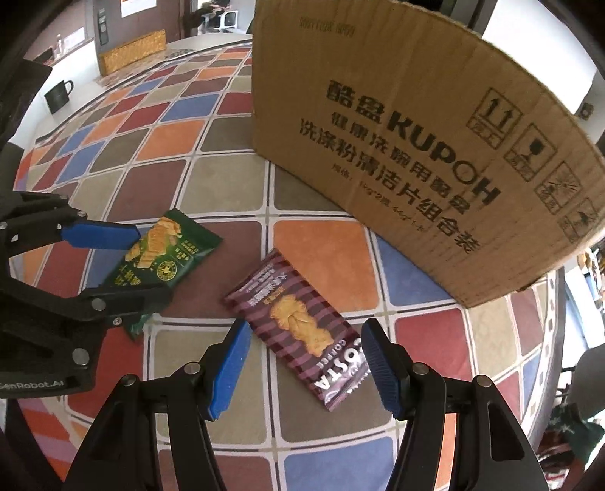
**Can you tell me whether pixel 381,322 or pixel 454,162 is closer to the camera?**
pixel 454,162

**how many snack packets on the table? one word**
Two

**Estimate how far pixel 335,326 lies from the maroon striped Costa biscuit packet at 303,329 in the physical scene. (Unit: meters)**
0.018 m

**I want to know how far the maroon striped Costa biscuit packet at 303,329 is from the camera. (Unit: meters)**
0.124 m

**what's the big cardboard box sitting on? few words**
the tiled table

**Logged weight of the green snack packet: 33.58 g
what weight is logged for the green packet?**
33.58 g

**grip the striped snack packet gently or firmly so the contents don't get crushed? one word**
Gently

